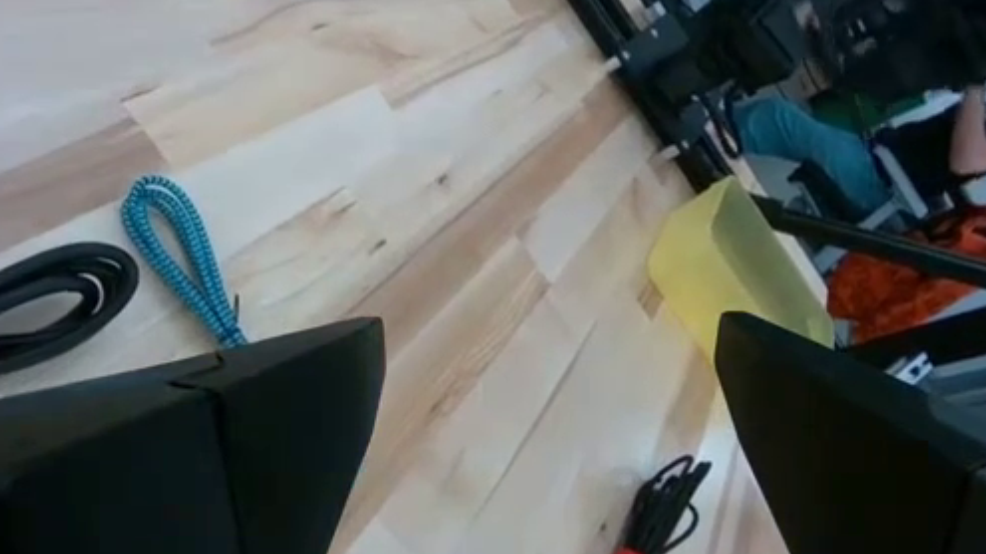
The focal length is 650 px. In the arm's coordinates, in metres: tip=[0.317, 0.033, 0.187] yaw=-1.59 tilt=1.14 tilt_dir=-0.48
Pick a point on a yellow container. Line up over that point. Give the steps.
Yellow container: at (724, 272)
Going straight down, the gripper lands at: (128, 511)
Error right in the picture: about 0.362 m
Error up in the picture: about 0.216 m
Picture right, in the arm's axes = (cos(yaw), sin(yaw)) = (cos(-1.59), sin(-1.59)) = (-0.019, -1.000)
Picture up, in the arm's axes = (-sin(yaw), cos(yaw)) = (1.000, -0.019)
Move = error right * picture right + error up * picture up = 0.362 * (-0.019, -1.000) + 0.216 * (1.000, -0.019) = (0.209, -0.366) m
Goal = tip + move = (0.317, 0.033) + (0.209, -0.366) = (0.526, -0.333) m
Length of the move = sqrt(0.209^2 + (-0.366)^2) = 0.421 m
Lined up before moving (within 0.02 m)? 0.421 >= 0.02, so no
